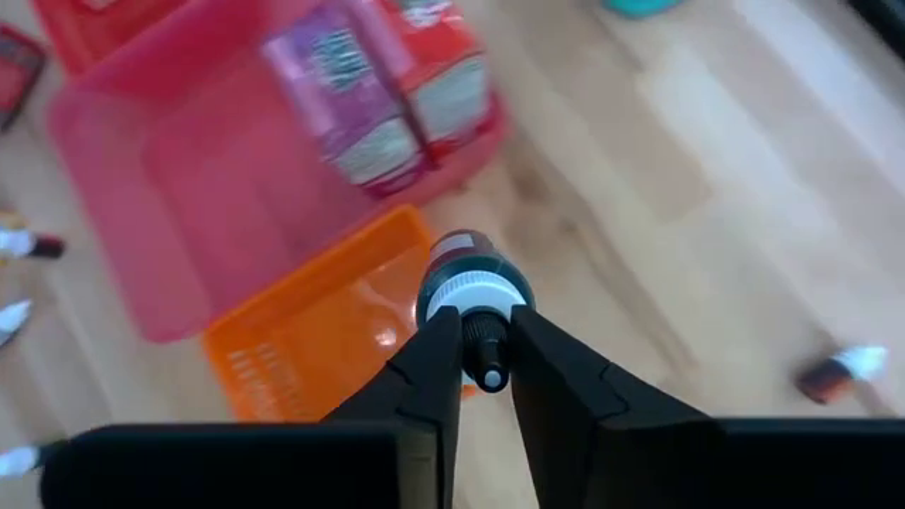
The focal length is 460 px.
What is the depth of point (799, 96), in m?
0.297
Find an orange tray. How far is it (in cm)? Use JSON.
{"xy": [306, 341], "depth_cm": 32.1}
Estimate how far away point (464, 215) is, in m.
0.320
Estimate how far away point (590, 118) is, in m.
0.315
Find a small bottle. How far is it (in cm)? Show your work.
Position in the image: (853, 366)
Edge pixels: (805, 394), (883, 348)
Size in the image = √((883 - 805)² + (394 - 348)²) = 91 px
Physical size ≈ 5.2 cm
Distance from the camera = focal length × physical size / size in the image = 460 × 5.2 / 91 = 26.3 cm
